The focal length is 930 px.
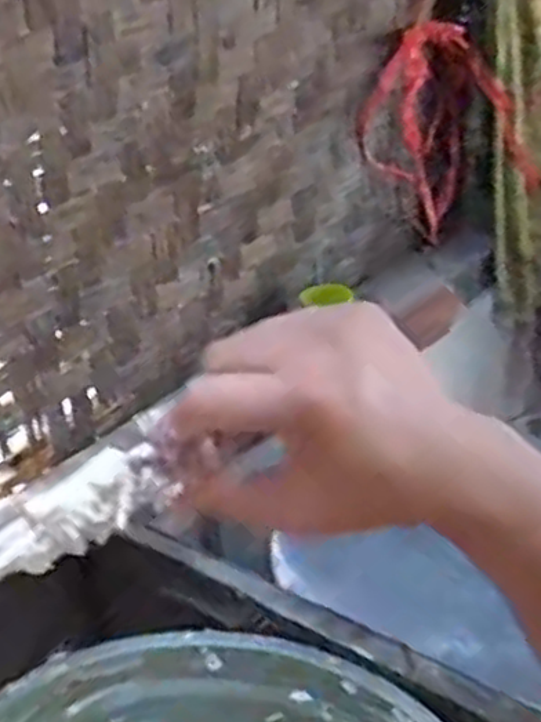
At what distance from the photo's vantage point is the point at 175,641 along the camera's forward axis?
0.718m

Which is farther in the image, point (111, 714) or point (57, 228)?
point (57, 228)

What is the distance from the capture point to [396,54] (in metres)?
1.460

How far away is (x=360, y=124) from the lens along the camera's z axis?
1.424 m

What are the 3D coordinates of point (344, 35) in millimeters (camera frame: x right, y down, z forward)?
(100, -459, 1333)

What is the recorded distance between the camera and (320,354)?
327 mm

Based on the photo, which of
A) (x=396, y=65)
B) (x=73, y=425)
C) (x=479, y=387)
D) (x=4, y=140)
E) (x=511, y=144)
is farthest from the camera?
(x=479, y=387)

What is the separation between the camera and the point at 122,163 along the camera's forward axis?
1.084m

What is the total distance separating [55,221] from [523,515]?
0.782 meters

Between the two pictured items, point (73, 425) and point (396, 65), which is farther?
point (396, 65)

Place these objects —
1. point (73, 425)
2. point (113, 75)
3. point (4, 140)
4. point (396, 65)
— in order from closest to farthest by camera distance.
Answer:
1. point (4, 140)
2. point (113, 75)
3. point (73, 425)
4. point (396, 65)

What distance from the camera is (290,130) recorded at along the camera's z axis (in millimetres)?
1289

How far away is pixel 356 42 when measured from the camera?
1.358 m

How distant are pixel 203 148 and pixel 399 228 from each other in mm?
446

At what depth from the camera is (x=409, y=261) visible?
154.4cm

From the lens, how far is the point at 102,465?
347 mm

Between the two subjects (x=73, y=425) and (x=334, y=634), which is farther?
(x=73, y=425)

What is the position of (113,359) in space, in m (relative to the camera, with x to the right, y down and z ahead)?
(-0.200, -0.002, 1.159)

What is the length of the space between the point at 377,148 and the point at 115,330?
551 millimetres

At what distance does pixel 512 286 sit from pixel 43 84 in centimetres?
94.9

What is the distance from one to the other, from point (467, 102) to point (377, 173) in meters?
0.186

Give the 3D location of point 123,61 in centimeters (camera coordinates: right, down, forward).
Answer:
(-16.8, -34.0, 104.1)

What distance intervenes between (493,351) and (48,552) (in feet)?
4.557
